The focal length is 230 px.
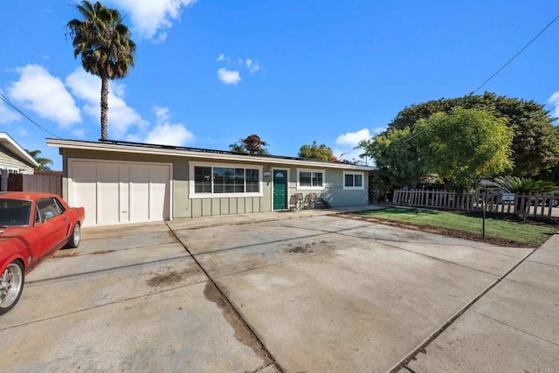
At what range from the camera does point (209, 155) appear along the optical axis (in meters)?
9.23

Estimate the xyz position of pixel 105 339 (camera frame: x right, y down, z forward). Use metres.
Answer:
(-1.62, 1.42, 2.16)

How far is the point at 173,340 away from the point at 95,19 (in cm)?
1648

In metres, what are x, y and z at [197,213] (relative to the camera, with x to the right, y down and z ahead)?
(-3.31, 1.10, 9.44)

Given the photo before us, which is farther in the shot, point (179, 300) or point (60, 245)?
point (60, 245)

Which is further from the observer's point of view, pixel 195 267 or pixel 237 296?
pixel 195 267

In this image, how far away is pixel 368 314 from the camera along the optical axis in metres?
2.61

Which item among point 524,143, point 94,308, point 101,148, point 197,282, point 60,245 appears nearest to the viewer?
point 94,308

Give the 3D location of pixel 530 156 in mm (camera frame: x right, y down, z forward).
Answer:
(20105, -2378, 18656)

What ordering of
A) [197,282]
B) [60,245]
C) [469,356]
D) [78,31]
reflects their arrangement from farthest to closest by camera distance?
[78,31], [60,245], [197,282], [469,356]

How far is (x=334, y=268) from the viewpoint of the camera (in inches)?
158

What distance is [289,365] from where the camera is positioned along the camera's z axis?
6.14 feet

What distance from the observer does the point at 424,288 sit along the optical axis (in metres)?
3.30

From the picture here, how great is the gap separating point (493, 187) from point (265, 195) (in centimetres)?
1457

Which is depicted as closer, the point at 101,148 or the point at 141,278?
the point at 141,278

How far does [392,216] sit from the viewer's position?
33.6 ft

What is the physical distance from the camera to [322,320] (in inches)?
98.5

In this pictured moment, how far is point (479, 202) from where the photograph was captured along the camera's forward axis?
11.6 meters

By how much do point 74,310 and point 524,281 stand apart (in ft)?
20.4

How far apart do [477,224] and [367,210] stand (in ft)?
14.9

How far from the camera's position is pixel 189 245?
17.4ft

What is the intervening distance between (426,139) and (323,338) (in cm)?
1470

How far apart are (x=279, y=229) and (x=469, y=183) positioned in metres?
10.8
